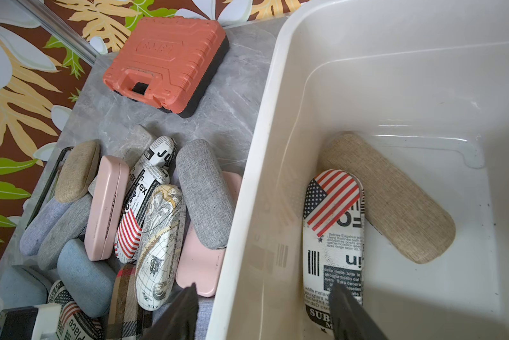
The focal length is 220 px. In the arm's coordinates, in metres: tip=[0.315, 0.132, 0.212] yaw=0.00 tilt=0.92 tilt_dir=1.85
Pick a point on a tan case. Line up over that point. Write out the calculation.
Tan case: pixel (391, 197)
Going straight down, the gripper lands at: (310, 285)
Offset right in the image ≈ 0.093 m
Offset up in the image ≈ 0.081 m
Image right, in the arm's axes = (cos(yaw), sin(yaw)) = (cos(0.00), sin(0.00)) = (1.000, 0.000)
Image up, in the arm's axes = (-sin(yaw), cos(yaw)) = (0.000, 1.000)
Move = offset right * image right + offset up * image up = 0.093 * (1.000, 0.000) + 0.081 * (0.000, 1.000) = (0.093, 0.081) m
New position = tip + move = (0.315, 0.132) + (0.093, 0.081) = (0.408, 0.213) m
Length of the move = sqrt(0.093^2 + 0.081^2) = 0.123 m
Lined up before moving (within 0.02 m)? 0.123 >= 0.02, so no
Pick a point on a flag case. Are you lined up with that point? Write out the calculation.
Flag case: pixel (333, 243)
Going straight down, the gripper lands at: (310, 285)
Offset right in the image ≈ 0.029 m
Offset up in the image ≈ 0.039 m
Image right, in the arm's axes = (cos(yaw), sin(yaw)) = (cos(0.00), sin(0.00)) = (1.000, 0.000)
Image up, in the arm's axes = (-sin(yaw), cos(yaw)) = (0.000, 1.000)
Move = offset right * image right + offset up * image up = 0.029 * (1.000, 0.000) + 0.039 * (0.000, 1.000) = (0.029, 0.039) m
New position = tip + move = (0.315, 0.132) + (0.029, 0.039) = (0.344, 0.171) m
Length of the move = sqrt(0.029^2 + 0.039^2) = 0.049 m
Lined up (within 0.02 m)? 0.049 >= 0.02, so no
